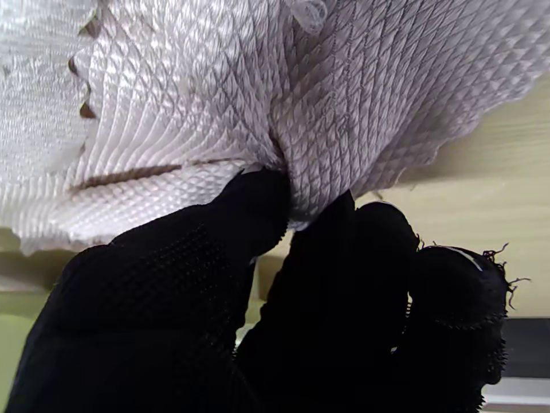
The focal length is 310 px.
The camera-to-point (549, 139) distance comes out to five inches.
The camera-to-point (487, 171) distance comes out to five inches.
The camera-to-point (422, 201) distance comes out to six inches.
